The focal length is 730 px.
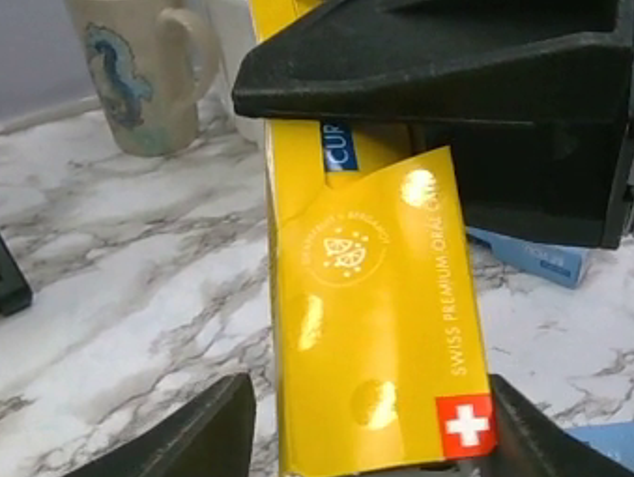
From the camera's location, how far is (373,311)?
0.434 feet

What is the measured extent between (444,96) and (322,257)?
3.8 cm

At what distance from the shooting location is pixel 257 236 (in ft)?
1.843

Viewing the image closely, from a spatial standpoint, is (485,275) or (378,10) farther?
(485,275)

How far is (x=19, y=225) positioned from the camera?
0.587 meters

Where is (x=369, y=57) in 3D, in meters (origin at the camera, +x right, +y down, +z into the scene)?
(0.011, -0.036, 0.151)

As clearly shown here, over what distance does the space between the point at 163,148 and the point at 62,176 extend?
86 millimetres

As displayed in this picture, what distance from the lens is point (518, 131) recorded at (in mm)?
178

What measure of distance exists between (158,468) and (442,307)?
5.9cm

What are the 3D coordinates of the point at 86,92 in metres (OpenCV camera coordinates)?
(-0.225, -0.142, 0.759)

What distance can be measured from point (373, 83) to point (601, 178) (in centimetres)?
6.5

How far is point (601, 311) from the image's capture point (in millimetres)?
480

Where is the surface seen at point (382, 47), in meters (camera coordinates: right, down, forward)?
(0.013, -0.038, 0.151)

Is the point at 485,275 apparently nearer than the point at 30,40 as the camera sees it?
Yes

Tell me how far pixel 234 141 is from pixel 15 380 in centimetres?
29.5

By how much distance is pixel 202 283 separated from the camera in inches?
20.56

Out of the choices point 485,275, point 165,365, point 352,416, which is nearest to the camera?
point 352,416

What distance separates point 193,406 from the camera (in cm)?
12.6

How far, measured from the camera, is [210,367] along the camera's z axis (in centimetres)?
46.1

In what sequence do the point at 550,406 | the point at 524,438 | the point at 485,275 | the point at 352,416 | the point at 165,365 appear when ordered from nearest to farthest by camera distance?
the point at 524,438 < the point at 352,416 < the point at 550,406 < the point at 165,365 < the point at 485,275

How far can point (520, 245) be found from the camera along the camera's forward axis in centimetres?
50.4

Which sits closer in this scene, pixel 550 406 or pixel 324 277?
pixel 324 277

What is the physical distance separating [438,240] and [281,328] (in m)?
0.034
